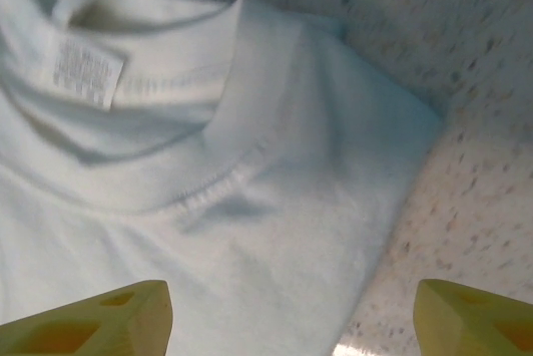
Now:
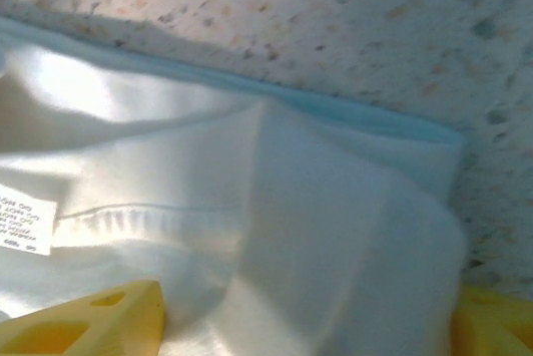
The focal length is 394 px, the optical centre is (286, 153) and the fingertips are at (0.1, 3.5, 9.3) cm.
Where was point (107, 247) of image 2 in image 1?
[143, 103]
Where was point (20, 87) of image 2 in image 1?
[110, 8]
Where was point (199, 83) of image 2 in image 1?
[208, 1]
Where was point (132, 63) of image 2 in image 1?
out of view
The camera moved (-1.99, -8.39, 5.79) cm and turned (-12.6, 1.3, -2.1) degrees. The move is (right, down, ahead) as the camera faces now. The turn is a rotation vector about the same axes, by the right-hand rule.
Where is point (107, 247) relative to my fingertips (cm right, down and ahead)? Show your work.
Match in image 1: (143, 103)
Lens distortion: small
Corrected for the turn = (143, 103) rotated by (12.6, -1.3, 2.1) degrees = (128, 4)
Shift in y = 4 - 247 = -243 px
Pixels from centre = 4 - 153 = -149 px
Depth = (focal length × move down - pixels from centre × move ahead) / shift = (394 × (-8.39) - (-149) × 5.79) / (-243) = (-3305.66 - (-862.71)) / (-243) = -2442.95 / (-243) = 10.1 cm
Right of the camera = (x - centre x) × depth / focal length = (107 - 286) × 10.1 / 394 = -4.6 cm
Down from the camera = (y - centre y) × depth / focal length = (247 - 153) × 10.1 / 394 = 2.4 cm
From the fingertips = (right, down, depth) - fingertips = (-4.6, 2.4, 10.1) - (0.1, 3.5, 9.3) = (-4.7, -1.1, 0.8) cm
Is that point where the fingertips would close? maybe
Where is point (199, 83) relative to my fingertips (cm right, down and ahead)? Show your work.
Match in image 1: (208, 1)
Lens distortion: small
Corrected for the turn = (208, 1) rotated by (12.6, -1.3, 2.1) degrees = (197, -114)
Shift in y = -114 - 83 = -197 px
Pixels from centre = -114 - 153 = -267 px
Depth = (focal length × move down - pixels from centre × move ahead) / shift = (394 × (-8.39) - (-267) × 5.79) / (-197) = (-3305.66 - (-1545.93)) / (-197) = -1759.73 / (-197) = 8.9 cm
Right of the camera = (x - centre x) × depth / focal length = (199 - 286) × 8.9 / 394 = -2.0 cm
Down from the camera = (y - centre y) × depth / focal length = (83 - 153) × 8.9 / 394 = -1.6 cm
From the fingertips = (right, down, depth) - fingertips = (-2.0, -1.6, 8.9) - (0.1, 3.5, 9.3) = (-2.1, -5.1, -0.4) cm
Is that point where the fingertips would close? no
